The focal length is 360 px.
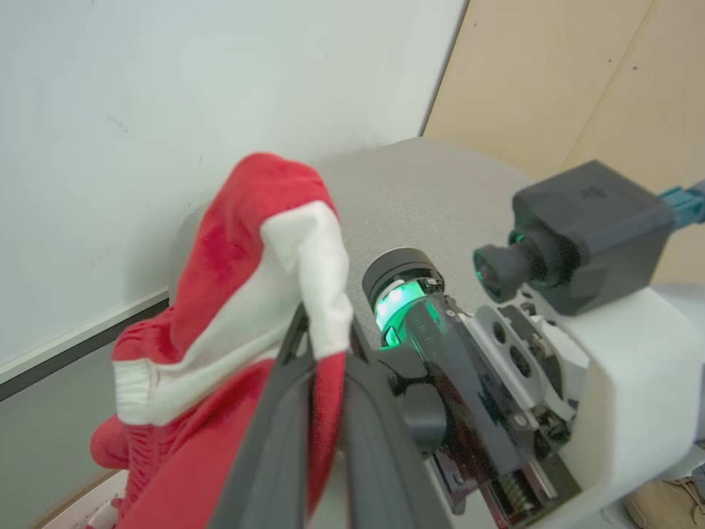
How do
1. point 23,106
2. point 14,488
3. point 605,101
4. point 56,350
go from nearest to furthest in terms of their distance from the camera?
point 23,106, point 14,488, point 56,350, point 605,101

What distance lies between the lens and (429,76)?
1.445 metres

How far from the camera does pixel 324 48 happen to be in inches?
34.12

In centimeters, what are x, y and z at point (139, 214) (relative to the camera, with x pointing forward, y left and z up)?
(62.5, 39.0, 9.4)

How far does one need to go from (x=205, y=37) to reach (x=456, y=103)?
3.296 feet

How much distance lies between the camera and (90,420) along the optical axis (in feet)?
1.871

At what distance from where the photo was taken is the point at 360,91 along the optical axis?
1.085 meters

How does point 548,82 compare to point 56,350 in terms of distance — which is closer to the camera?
point 56,350

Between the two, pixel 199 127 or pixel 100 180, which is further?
pixel 199 127

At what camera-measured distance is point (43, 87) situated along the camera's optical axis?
419 mm

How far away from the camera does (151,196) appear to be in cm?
63.3

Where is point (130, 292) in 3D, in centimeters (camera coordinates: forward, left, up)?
(68.3, 45.1, -5.7)

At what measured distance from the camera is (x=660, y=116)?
0.979 m

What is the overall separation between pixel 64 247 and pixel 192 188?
261 mm

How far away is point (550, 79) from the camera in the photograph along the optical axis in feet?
3.755

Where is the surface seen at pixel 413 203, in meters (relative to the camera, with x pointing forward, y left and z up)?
(0.741, -0.122, 0.123)

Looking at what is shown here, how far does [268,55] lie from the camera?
0.727 metres

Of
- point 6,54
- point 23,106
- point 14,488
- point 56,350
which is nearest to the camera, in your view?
point 6,54

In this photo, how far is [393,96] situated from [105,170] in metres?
1.016

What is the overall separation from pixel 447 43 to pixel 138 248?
4.172ft

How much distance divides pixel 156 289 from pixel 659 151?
52.79 inches

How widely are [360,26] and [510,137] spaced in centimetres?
59.2

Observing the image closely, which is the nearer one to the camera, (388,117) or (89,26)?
(89,26)
